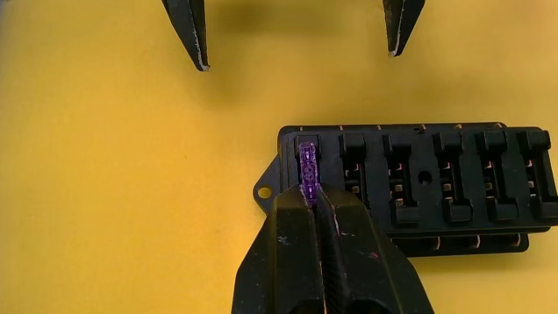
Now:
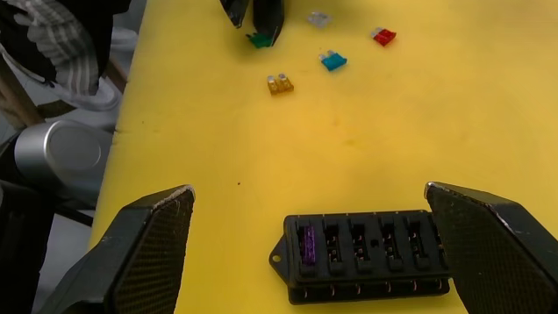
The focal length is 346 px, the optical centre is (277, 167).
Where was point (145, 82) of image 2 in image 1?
out of view
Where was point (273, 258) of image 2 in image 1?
[259, 192]
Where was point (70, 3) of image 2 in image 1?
out of view
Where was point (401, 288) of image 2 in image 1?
[454, 244]
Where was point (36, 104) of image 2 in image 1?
out of view
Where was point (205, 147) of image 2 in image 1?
[156, 12]
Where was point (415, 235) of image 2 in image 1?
[491, 165]
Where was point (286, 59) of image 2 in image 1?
out of view
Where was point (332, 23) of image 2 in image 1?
out of view
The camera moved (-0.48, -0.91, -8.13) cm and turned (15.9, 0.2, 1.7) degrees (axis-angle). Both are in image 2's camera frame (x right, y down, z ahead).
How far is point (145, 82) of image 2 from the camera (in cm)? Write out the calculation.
Same point in image 1: out of view, so can't triangulate
Depth ≈ 27.3 cm
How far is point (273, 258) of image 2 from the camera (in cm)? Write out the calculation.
Same point in image 1: (259, 192)
Lens distortion: small
Without the rotation = (259, 192) rotated by (-15.9, -0.2, -1.7) degrees = (259, 294)
Parallax in y = 294 - 258 = 36 px
Pixels from centre = 294 - 167 = 127 px
Depth = (focal length · move down - pixels from centre · move ahead) / parallax = (346 · (-0.91) - 127 · (-8.13)) / 36 = (-314.86 - (-1032.51)) / 36 = 717.65 / 36 = 19.9 cm
